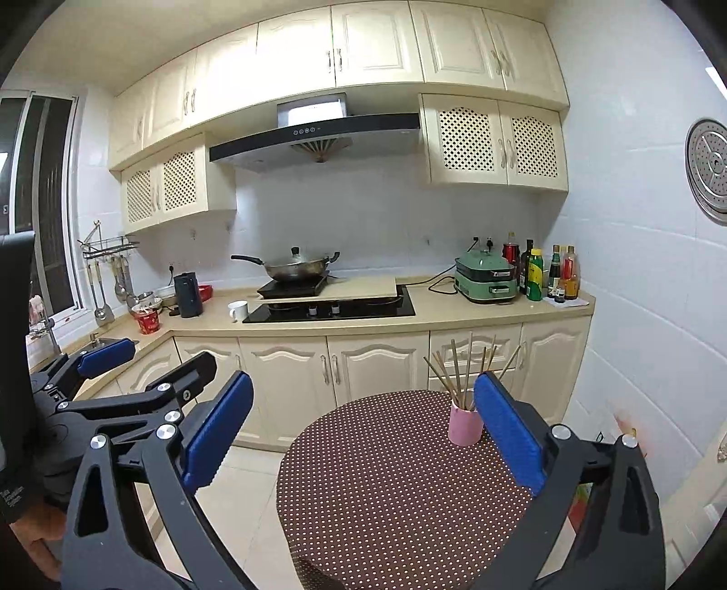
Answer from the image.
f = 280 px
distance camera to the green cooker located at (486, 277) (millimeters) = 1103
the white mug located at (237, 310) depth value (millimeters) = 1171
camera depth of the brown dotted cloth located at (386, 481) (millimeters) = 466
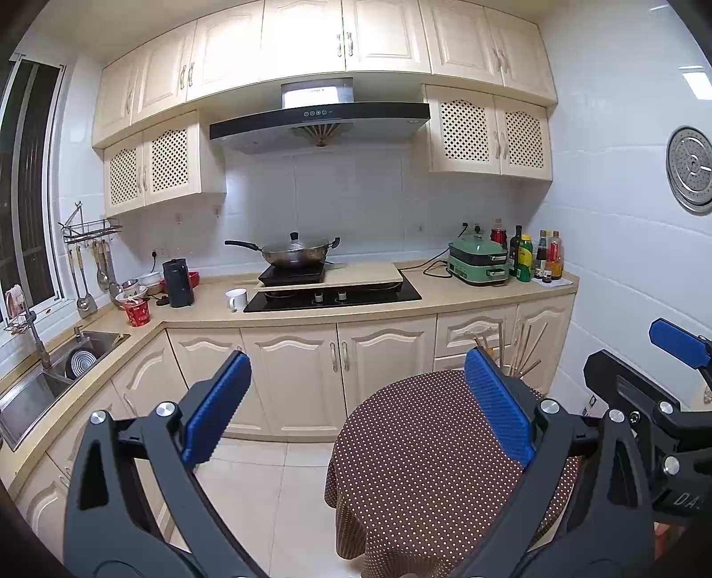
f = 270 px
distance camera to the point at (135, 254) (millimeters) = 1401
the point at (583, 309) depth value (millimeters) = 1027
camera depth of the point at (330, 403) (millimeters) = 1158
